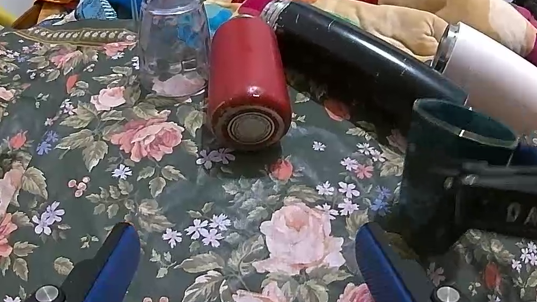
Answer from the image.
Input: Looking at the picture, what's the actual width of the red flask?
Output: About 0.057m, judging by the image.
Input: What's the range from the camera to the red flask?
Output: That's 0.223m.
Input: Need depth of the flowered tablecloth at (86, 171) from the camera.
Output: About 0.236m from the camera.
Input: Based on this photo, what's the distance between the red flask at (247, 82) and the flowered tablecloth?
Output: It's about 0.142m.
